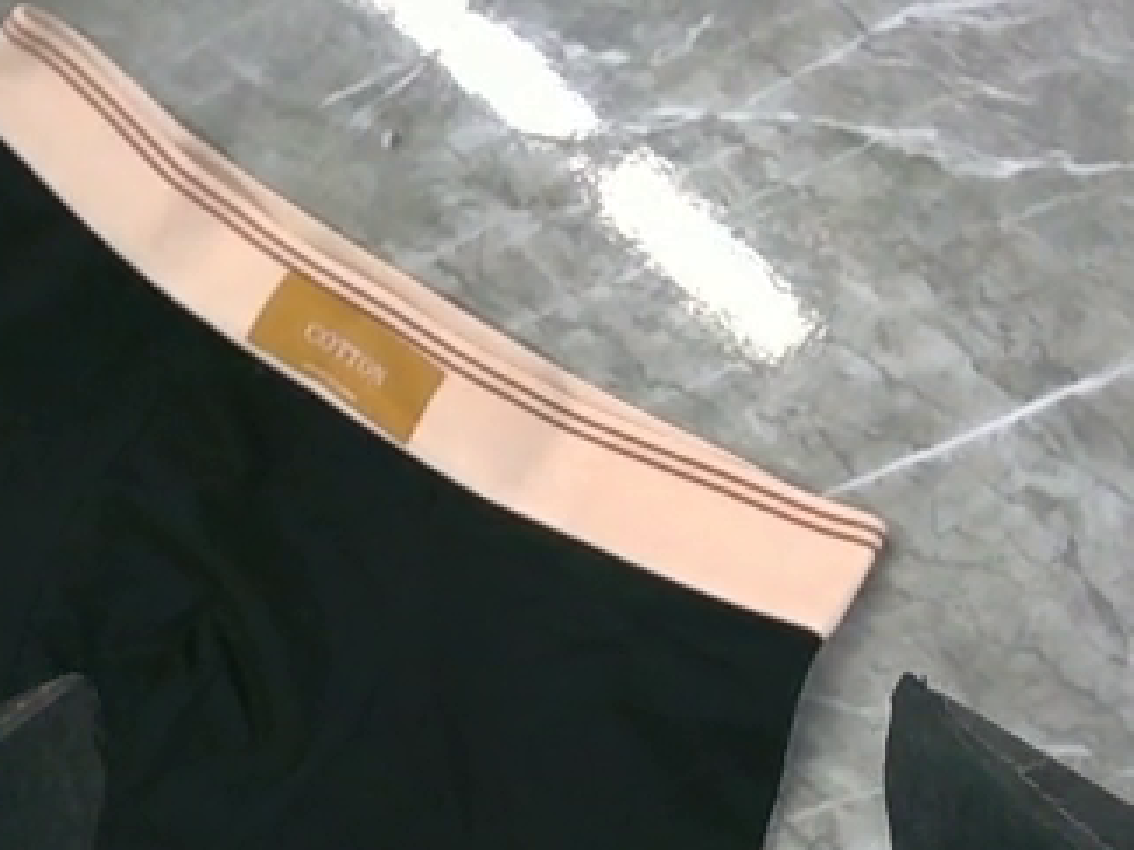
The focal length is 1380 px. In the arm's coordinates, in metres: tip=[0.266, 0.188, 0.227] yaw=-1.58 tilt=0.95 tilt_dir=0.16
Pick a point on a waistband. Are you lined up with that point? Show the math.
Waistband: pixel (278, 281)
Going straight down, the gripper lands at: (710, 662)
Offset right in the picture ≈ -0.119 m
Offset up in the picture ≈ 0.105 m
Picture right, in the arm's axes = (cos(yaw), sin(yaw)) = (cos(-1.58), sin(-1.58)) = (-0.009, -1.000)
Picture up, in the arm's axes = (-sin(yaw), cos(yaw)) = (1.000, -0.009)
Move = offset right × picture right + offset up × picture up = -0.119 × (-0.009, -1.000) + 0.105 × (1.000, -0.009) = (0.106, 0.118) m
Target = tip + move = (0.266, 0.188) + (0.106, 0.118) = (0.372, 0.306) m
Length of the move = √(0.106² + 0.118²) = 0.159 m
Lined up (within 0.02 m)? 0.159 ≥ 0.02, so no
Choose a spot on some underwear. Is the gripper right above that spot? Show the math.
Underwear: pixel (442, 638)
Going straight down, the gripper lands at: (710, 662)
Offset right in the picture ≈ -0.072 m
Offset up in the picture ≈ 0.006 m
Picture right, in the arm's axes = (cos(yaw), sin(yaw)) = (cos(-1.58), sin(-1.58)) = (-0.009, -1.000)
Picture up, in the arm's axes = (-sin(yaw), cos(yaw)) = (1.000, -0.009)
Move = offset right × picture right + offset up × picture up = -0.072 × (-0.009, -1.000) + 0.006 × (1.000, -0.009) = (0.007, 0.072) m
Target = tip + move = (0.266, 0.188) + (0.007, 0.072) = (0.273, 0.260) m
Length of the move = √(0.007² + 0.072²) = 0.072 m
Lined up (within 0.02 m)? 0.072 ≥ 0.02, so no
